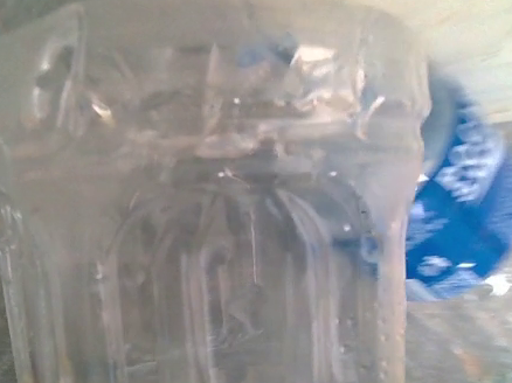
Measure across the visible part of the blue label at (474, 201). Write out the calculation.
Actual span: about 5.1 cm
Opposite edges: (431, 299), (502, 139)
Span in the image = sqrt((502 - 431)^2 + (299 - 139)^2) = 175 px
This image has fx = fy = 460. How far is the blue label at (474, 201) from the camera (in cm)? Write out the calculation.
Distance from the camera = focal length * actual span / span in the image = 460 * 5.1 / 175 = 13.4 cm
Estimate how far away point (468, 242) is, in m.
0.128
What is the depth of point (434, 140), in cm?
11.7
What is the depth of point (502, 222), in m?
0.130
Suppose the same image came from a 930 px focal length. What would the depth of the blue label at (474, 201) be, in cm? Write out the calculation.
Distance from the camera = focal length * actual span / span in the image = 930 * 5.1 / 175 = 27.1 cm
